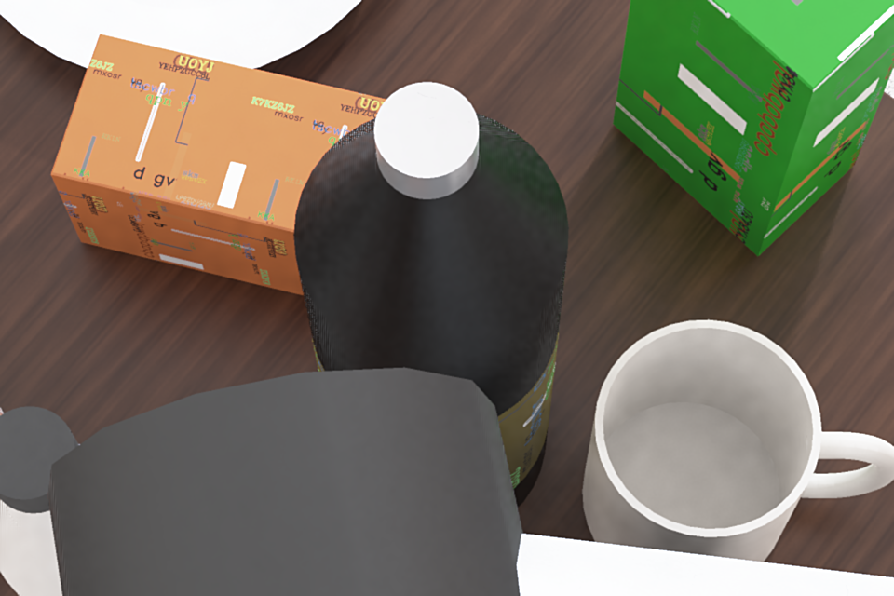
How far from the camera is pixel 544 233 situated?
69.9 centimetres

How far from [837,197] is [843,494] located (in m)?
0.143

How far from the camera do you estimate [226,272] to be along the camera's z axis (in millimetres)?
953

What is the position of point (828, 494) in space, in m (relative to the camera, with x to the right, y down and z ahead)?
(0.153, 0.079, 0.897)

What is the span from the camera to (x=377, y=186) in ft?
2.180

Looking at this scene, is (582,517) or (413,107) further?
(582,517)

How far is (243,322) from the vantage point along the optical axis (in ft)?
3.124

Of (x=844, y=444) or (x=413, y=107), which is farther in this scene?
(x=844, y=444)

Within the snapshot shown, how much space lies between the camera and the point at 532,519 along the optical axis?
3.023ft

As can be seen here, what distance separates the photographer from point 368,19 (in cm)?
100.1

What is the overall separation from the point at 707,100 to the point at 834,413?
149 mm

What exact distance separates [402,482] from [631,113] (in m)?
0.488

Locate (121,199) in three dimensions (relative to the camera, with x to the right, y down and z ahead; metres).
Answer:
(-0.131, -0.040, 0.902)

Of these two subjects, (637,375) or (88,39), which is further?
(88,39)

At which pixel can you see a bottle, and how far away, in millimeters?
(440, 258), 672 millimeters

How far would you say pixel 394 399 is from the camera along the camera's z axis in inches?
19.59

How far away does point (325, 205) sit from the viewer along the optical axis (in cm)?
69.5

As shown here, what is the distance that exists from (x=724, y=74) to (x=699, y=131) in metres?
0.061
